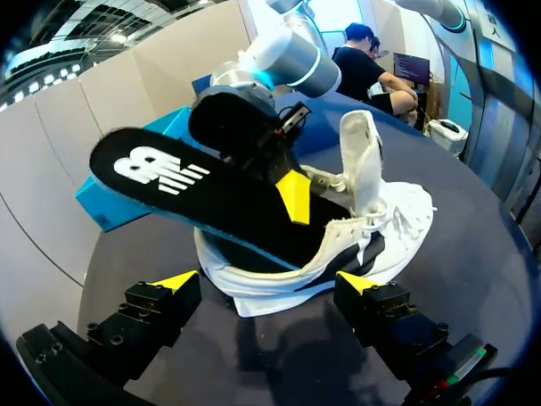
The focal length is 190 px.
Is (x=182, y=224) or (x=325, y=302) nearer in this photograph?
(x=325, y=302)

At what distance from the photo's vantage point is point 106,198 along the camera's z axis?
12.19 inches

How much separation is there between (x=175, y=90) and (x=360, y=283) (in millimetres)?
2671

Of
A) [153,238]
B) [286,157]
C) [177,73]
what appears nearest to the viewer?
[286,157]

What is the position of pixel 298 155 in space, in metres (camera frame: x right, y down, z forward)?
(0.061, -0.105, 0.407)

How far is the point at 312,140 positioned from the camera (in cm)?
44.5

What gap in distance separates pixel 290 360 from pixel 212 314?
0.110m

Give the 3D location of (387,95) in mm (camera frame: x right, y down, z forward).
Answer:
(743, -685, 882)

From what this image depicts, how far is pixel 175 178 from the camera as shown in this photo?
0.318 ft

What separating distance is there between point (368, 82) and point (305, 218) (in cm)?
130.4

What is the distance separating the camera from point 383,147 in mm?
372

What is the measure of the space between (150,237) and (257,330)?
10.89 inches

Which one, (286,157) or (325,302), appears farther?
(325,302)

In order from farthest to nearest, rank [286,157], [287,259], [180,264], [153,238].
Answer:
[153,238] > [180,264] > [286,157] > [287,259]

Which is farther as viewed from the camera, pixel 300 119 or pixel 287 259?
pixel 300 119

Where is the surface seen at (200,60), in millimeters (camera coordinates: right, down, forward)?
(-817, -1690, 1646)

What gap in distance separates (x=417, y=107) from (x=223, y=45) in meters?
2.048

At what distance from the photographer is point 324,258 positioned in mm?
144

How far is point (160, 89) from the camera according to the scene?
185.5 centimetres

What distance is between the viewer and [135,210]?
1.173ft

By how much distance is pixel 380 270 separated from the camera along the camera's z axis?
0.170 m

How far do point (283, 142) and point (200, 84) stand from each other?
1607 millimetres

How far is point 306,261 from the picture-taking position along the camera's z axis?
5.54 inches
